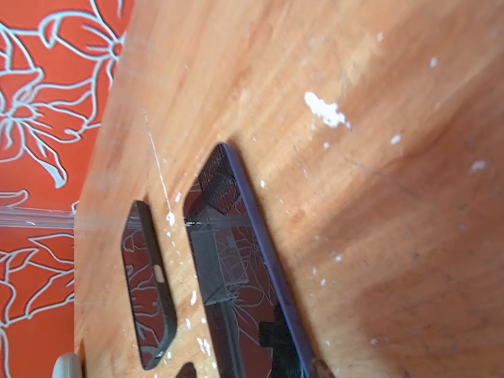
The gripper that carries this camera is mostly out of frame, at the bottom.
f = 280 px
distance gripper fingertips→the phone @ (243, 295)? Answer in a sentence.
The gap from the gripper tips to the phone @ (243, 295) is around 5.9 cm.
